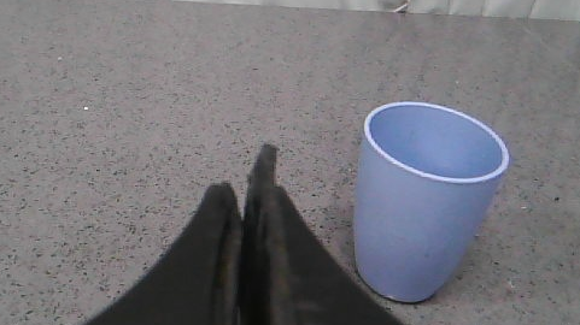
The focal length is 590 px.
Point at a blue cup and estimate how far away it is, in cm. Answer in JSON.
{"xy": [434, 163], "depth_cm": 37.8}
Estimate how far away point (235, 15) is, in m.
0.751
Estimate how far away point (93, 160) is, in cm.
46.3
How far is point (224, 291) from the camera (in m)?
0.087
